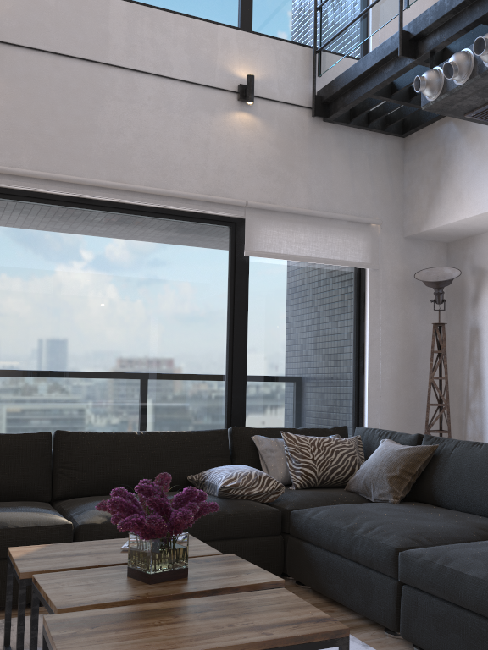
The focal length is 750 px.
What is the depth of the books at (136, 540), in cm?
274.7
